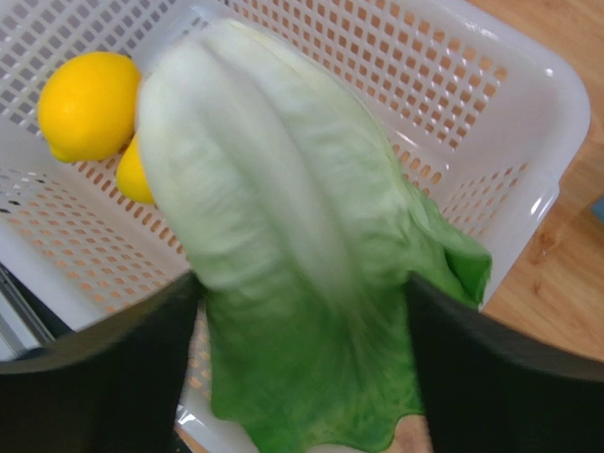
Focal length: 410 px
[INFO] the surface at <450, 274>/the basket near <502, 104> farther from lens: The basket near <502, 104>.
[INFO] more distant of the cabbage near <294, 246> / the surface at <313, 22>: The surface at <313, 22>.
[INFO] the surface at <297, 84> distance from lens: 12 cm.
